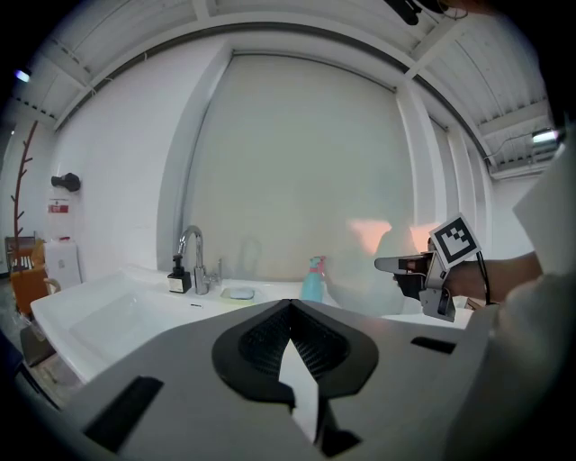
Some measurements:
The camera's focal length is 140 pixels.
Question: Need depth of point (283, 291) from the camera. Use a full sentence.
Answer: Point (283, 291) appears at a camera distance of 54.5 centimetres.

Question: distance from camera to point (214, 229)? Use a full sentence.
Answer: The camera depth at point (214, 229) is 65.5 centimetres.

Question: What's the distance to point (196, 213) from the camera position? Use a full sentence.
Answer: The distance between the lens and point (196, 213) is 64.2 centimetres.

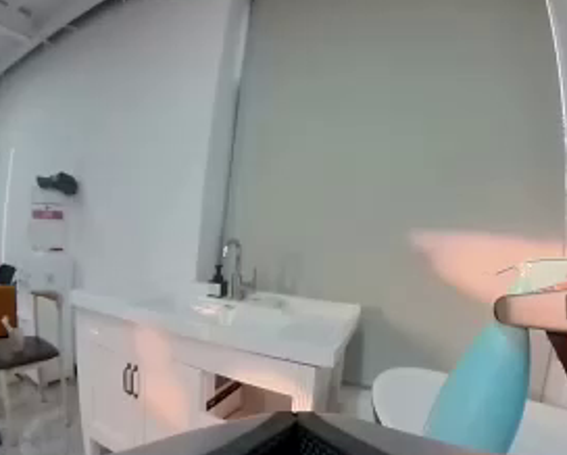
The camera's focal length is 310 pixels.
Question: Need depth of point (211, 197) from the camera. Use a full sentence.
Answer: Point (211, 197) appears at a camera distance of 154.7 centimetres.

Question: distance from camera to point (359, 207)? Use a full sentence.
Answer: The camera depth at point (359, 207) is 136.5 centimetres.

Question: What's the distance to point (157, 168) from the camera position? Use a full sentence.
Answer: The distance between the lens and point (157, 168) is 163.1 centimetres.

